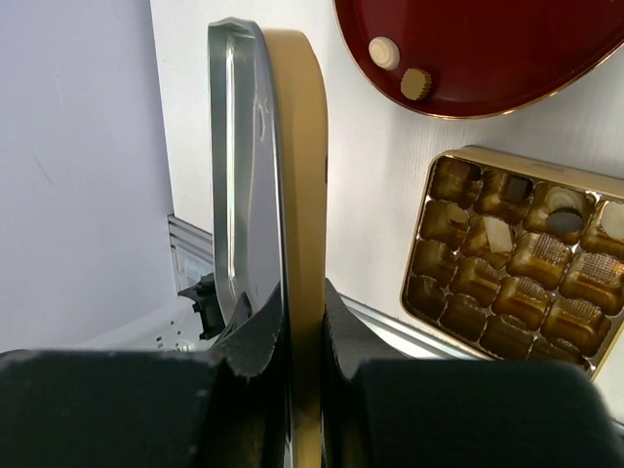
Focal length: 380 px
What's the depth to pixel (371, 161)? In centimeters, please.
approximately 46.1 cm
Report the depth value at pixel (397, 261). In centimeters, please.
approximately 47.4 cm
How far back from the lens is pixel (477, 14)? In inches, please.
approximately 13.4 in
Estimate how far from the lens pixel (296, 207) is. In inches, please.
approximately 3.6 in
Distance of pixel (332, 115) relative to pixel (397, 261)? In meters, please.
approximately 0.200 m
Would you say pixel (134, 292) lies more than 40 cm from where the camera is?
yes
